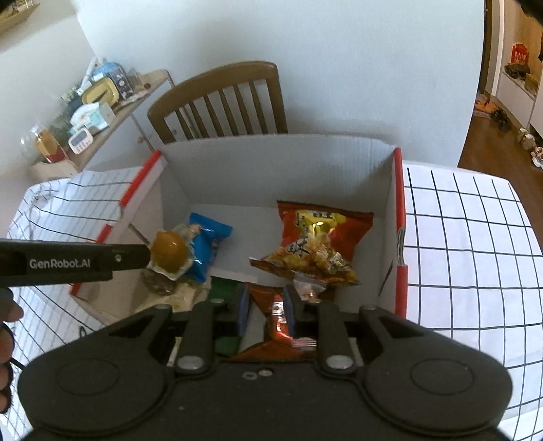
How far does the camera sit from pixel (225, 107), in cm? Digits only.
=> 82
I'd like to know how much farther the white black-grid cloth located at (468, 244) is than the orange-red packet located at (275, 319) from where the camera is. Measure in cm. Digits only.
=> 4
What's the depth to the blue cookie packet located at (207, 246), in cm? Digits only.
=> 28
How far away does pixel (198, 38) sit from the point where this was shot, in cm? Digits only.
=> 74
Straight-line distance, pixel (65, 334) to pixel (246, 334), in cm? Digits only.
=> 31
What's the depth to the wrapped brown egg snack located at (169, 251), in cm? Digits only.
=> 24
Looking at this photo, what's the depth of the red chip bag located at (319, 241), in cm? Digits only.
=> 22
